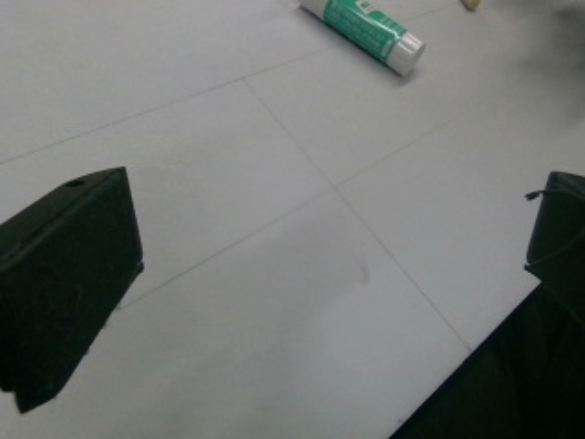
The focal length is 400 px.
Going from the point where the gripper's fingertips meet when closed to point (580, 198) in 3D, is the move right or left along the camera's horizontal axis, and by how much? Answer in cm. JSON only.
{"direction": "right", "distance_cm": 4.6}

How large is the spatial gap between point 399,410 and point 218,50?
0.229 meters

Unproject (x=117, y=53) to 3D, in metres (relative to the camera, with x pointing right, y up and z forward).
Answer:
(-0.103, 0.098, 0.238)

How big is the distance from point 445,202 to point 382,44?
116 millimetres

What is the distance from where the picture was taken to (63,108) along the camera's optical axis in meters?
0.213

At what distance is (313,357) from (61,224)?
13.2 centimetres

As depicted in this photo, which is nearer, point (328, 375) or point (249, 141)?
point (328, 375)

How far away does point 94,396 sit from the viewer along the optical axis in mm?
152

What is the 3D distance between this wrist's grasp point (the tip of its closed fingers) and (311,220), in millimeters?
99

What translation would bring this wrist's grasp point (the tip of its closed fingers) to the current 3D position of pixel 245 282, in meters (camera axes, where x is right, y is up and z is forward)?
(-0.030, -0.034, 0.077)

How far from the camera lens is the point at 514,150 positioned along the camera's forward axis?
0.260m

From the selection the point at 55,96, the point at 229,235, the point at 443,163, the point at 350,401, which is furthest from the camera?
the point at 443,163

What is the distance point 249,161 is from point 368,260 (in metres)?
0.083

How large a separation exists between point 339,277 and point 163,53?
0.172 m

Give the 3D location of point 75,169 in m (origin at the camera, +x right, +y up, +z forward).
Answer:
(-0.105, 0.025, 0.197)

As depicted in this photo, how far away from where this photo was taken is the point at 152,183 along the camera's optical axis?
20.0 centimetres

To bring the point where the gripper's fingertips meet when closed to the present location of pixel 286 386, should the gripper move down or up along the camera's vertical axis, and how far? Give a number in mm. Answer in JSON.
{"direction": "down", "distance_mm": 74}

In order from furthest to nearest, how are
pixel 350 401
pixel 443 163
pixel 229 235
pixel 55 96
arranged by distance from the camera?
1. pixel 443 163
2. pixel 55 96
3. pixel 229 235
4. pixel 350 401

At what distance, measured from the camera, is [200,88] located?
0.776 feet

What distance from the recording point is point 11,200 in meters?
0.184

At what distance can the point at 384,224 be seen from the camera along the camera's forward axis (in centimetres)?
21.3

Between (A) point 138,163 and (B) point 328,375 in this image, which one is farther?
(A) point 138,163

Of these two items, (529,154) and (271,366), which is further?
(529,154)

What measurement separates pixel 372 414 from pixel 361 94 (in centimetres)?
18.9

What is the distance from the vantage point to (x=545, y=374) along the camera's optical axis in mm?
186

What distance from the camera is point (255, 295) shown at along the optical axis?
7.16 inches

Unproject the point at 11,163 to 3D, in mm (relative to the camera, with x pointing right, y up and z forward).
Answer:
(-133, 27, 192)
